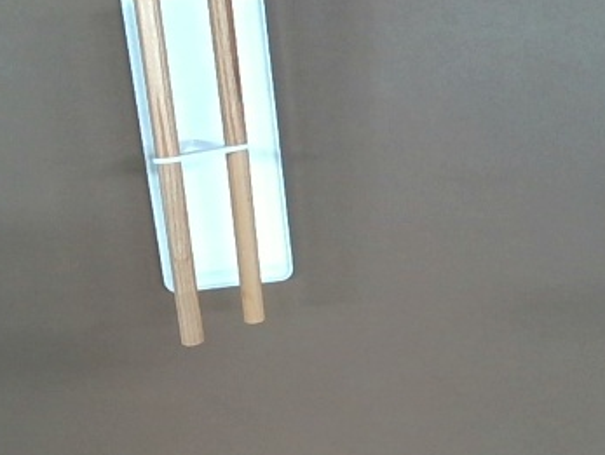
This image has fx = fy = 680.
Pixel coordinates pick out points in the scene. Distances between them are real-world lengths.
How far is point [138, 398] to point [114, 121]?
23.3 cm
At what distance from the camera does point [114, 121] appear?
52.2 cm
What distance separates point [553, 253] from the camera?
57.0 cm
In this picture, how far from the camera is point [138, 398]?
56.5 cm
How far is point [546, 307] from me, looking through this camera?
57.8 cm
